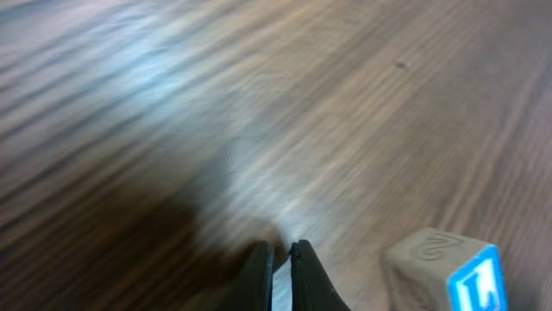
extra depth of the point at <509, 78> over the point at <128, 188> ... 86 millimeters
